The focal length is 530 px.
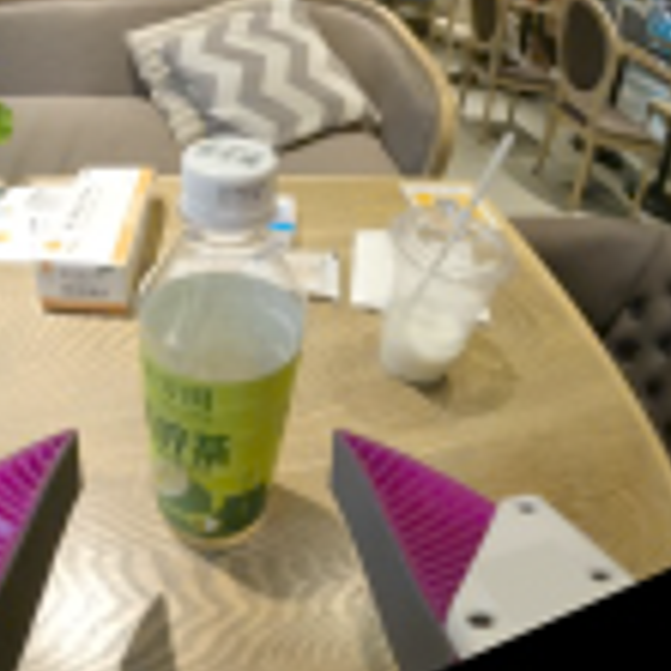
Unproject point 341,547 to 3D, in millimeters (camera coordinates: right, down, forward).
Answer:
(9, 124, 293)

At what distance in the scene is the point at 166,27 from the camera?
1131 mm

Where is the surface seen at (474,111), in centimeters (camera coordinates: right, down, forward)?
(99.5, -142.2, 323.3)

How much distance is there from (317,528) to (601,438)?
0.789ft

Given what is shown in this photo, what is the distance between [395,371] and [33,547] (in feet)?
1.059

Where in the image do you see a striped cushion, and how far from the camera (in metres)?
(256, 75), 1.093 metres

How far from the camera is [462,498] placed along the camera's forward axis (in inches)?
4.71

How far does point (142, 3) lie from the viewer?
1142 mm

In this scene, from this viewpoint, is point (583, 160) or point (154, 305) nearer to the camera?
point (154, 305)

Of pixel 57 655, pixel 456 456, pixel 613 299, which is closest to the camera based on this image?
pixel 57 655

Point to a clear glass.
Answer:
(438, 305)

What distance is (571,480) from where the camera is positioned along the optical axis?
1.145 feet

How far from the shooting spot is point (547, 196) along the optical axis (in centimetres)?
239.0

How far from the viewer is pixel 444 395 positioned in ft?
1.292

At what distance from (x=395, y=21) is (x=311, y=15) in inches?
9.06

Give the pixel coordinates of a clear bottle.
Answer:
[220,353]

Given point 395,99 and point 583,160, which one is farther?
point 583,160

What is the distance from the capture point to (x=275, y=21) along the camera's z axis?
1123 mm

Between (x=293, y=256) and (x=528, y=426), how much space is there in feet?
0.854

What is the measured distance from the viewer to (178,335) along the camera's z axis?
0.573 ft
